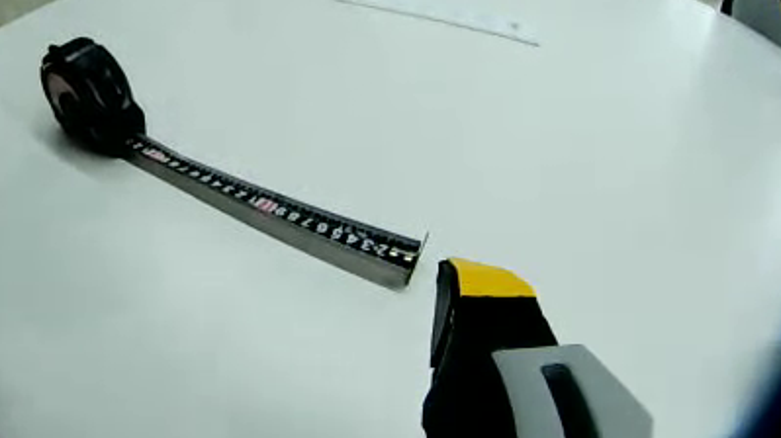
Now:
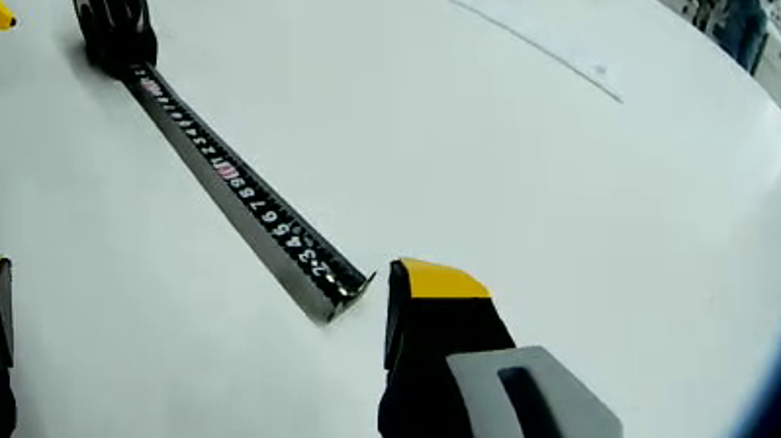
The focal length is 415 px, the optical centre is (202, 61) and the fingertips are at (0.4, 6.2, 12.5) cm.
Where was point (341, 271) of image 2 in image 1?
[399, 244]
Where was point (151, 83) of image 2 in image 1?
[153, 151]
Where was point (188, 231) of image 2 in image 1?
[244, 268]
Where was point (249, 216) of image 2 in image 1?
[305, 233]
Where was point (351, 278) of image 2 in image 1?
[409, 246]
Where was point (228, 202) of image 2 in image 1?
[280, 230]
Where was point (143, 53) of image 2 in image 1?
[134, 127]
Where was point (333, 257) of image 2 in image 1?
[388, 237]
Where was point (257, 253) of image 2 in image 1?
[321, 258]
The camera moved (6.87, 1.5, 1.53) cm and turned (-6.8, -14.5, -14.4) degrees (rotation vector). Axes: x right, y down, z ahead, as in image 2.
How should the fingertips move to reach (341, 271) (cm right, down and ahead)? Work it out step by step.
In image 1: (399, 244)
Lens distortion: too large to triangulate
Depth by eye: about 16.6 cm
Right of the camera: about 6.4 cm
Down from the camera: about 9.7 cm
From the fingertips = (right, down, depth) - fingertips = (6.4, 9.7, 16.6) - (0.4, 6.2, 12.5) = (6.0, 3.5, 4.1) cm
Would closing now pinch that exact spot? no
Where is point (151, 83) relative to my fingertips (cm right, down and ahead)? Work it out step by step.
In image 1: (153, 151)
Lens distortion: small
With the camera's turn undone = (153, 151) rotated by (6.8, 14.5, 14.4) degrees = (243, 99)
Disparity in x = 243 - 151 = 92 px
Pixels from centre = 243 - 202 = 41 px
Depth = (focal length * move right - pixels from centre * move ahead) / disparity = (415 * 6.87 - 41 * 1.53) / 92 = (2851.05 - 62.73) / 92 = 2788.32 / 92 = 30.3 cm
Right of the camera = (x - centre x) * depth / focal length = (151 - 202) * 30.3 / 415 = -3.7 cm
Down from the camera = (y - centre y) * depth / focal length = (83 - 61) * 30.3 / 415 = 1.6 cm
From the fingertips = (right, down, depth) - fingertips = (-3.7, 1.6, 30.3) - (0.4, 6.2, 12.5) = (-4.1, -4.6, 17.8) cm
Would closing now pinch that exact spot? no
